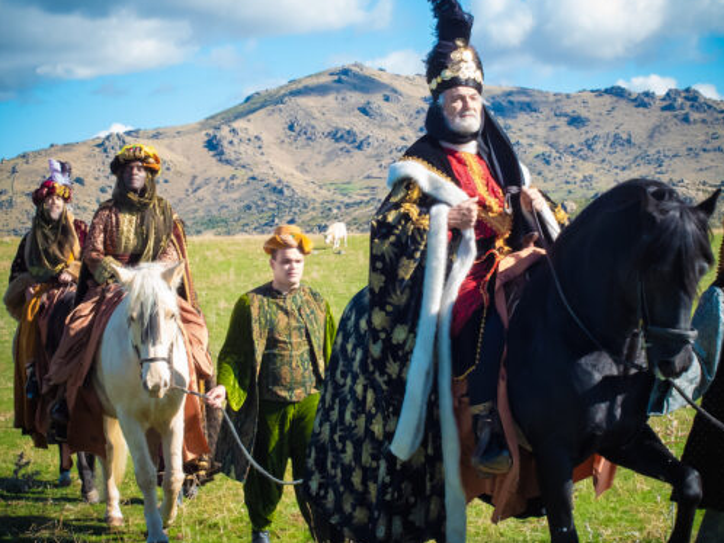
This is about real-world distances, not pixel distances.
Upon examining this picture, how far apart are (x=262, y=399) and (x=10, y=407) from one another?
840cm

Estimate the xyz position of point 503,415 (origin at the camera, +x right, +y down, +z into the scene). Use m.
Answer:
(0.81, 0.82, 4.15)

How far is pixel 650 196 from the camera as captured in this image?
3.72 metres

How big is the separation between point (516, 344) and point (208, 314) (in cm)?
1765

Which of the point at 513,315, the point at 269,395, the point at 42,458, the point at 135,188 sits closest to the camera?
the point at 513,315

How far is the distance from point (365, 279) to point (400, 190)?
21427 mm

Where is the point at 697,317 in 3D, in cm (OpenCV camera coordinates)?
(212, 29, 459)

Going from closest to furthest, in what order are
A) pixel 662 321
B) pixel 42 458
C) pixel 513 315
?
pixel 662 321
pixel 513 315
pixel 42 458

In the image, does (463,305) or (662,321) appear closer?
(662,321)

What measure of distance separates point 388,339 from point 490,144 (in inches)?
63.2

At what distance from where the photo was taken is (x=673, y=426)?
32.0ft

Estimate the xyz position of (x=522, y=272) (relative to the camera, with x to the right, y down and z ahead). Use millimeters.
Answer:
(1008, 4, 4562)

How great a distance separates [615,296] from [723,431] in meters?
1.48

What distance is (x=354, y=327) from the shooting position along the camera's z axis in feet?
17.9

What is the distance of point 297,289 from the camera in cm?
695

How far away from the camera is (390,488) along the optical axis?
15.4 ft

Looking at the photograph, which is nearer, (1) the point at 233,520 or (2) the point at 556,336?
(2) the point at 556,336

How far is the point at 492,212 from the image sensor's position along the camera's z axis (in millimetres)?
4758

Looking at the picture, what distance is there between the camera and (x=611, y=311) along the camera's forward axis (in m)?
3.93

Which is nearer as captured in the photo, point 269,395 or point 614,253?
point 614,253

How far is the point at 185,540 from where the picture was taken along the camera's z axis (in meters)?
7.16

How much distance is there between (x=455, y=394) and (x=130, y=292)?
3.39m

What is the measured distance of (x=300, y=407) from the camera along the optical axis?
22.3 ft
